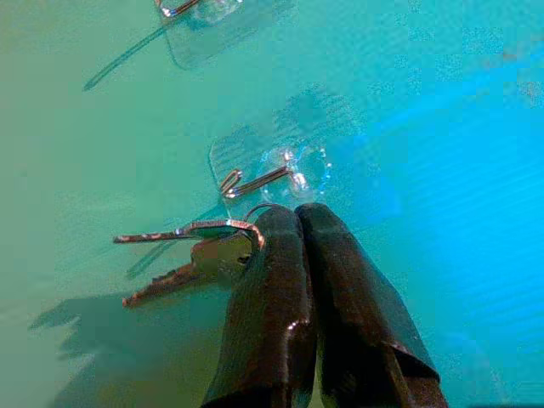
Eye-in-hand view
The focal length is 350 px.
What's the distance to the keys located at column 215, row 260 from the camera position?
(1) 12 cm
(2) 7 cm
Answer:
(1) 12 cm
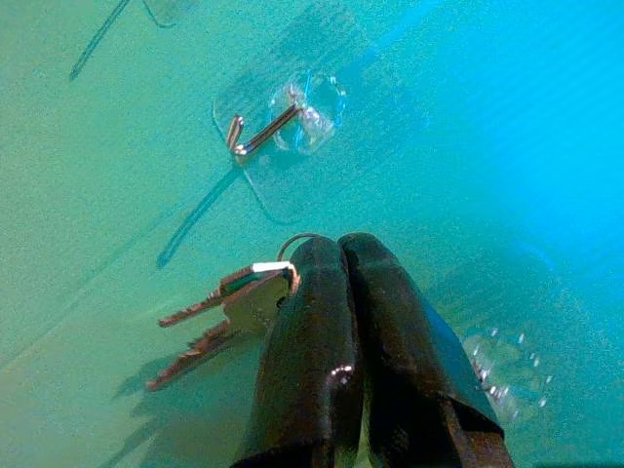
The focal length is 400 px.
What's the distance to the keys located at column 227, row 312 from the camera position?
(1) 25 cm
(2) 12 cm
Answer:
(2) 12 cm
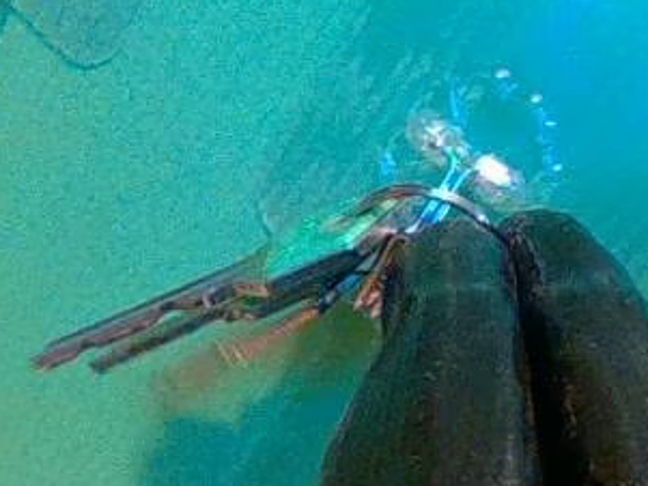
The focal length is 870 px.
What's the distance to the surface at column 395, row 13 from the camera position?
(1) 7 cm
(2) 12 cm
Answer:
(2) 12 cm
